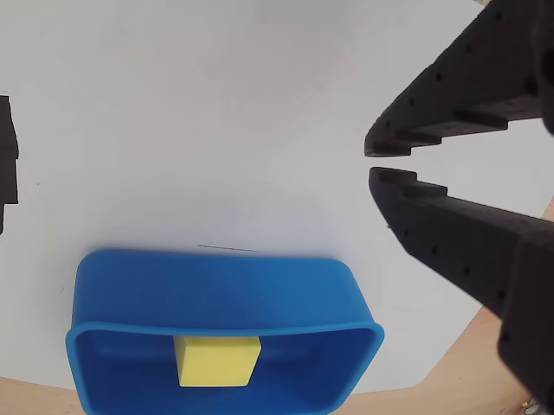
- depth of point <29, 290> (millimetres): 326
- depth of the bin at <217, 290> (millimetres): 284
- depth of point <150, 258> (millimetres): 295
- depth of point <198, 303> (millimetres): 270
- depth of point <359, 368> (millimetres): 343
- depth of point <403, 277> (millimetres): 375
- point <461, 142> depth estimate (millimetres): 277
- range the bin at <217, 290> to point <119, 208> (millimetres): 121
